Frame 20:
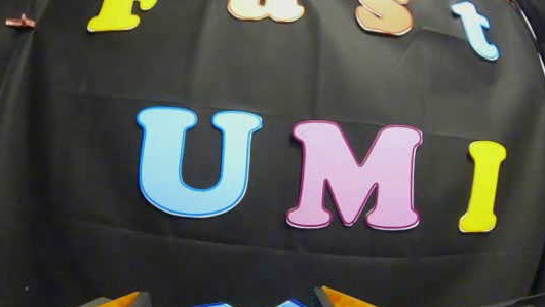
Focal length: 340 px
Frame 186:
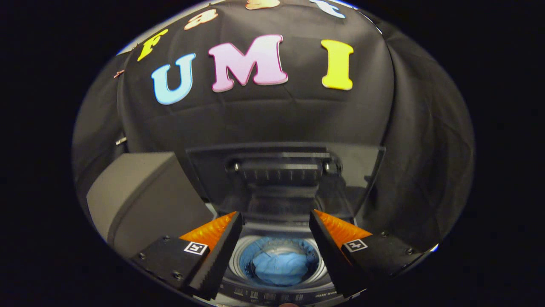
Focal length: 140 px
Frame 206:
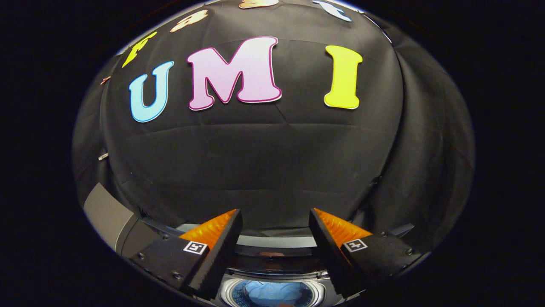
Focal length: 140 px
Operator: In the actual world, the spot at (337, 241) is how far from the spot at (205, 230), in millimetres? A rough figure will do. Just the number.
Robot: 104
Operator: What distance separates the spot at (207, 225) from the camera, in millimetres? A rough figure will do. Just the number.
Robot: 101
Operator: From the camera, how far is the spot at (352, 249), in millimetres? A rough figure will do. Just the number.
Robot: 58
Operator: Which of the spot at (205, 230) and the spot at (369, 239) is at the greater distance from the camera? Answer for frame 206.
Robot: spot at (205, 230)
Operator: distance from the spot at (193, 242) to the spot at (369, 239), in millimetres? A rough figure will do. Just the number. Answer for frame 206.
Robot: 119
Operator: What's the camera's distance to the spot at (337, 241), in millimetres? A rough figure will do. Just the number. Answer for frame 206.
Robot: 77
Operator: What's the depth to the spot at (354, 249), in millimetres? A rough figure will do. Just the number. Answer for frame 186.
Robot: 58
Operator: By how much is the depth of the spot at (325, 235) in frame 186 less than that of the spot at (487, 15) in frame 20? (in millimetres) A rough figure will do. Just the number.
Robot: 787
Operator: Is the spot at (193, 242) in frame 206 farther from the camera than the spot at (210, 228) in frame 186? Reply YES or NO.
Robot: NO
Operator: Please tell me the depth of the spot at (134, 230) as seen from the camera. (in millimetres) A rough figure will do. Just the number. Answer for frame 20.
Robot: 790
